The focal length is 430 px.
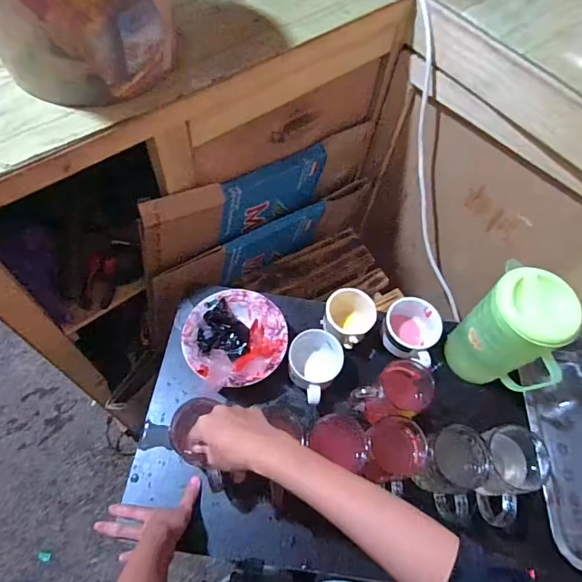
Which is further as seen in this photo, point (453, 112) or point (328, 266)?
point (328, 266)

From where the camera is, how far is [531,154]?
716mm

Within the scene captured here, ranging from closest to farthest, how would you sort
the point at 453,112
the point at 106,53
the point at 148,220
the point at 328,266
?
1. the point at 106,53
2. the point at 148,220
3. the point at 453,112
4. the point at 328,266

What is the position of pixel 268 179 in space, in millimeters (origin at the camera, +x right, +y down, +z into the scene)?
(-41, -201, 777)

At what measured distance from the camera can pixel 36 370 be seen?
4.365ft

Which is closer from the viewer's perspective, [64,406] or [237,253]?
[237,253]

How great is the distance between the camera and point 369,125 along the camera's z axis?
0.894 m

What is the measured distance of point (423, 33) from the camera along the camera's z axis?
0.724m

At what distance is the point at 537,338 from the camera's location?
0.544m

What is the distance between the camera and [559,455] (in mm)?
661

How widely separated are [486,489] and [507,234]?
47.9 cm

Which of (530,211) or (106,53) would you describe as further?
(530,211)

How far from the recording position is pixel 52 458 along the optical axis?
1257 mm

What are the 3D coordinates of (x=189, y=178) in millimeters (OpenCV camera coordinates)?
(-154, -171, 657)

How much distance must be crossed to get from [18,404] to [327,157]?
1.170 metres

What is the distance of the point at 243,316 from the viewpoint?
0.707m

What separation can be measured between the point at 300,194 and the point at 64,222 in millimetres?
422

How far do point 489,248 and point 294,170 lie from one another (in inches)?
16.87

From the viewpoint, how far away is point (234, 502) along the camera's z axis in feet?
1.982

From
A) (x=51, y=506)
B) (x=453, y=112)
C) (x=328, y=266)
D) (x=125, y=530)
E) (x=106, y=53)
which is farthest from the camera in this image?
(x=51, y=506)

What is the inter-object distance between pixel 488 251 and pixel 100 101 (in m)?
0.748

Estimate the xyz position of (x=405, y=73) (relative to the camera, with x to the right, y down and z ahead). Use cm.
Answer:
(21.4, -40.6, 80.3)

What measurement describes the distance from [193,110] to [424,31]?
1.413 feet
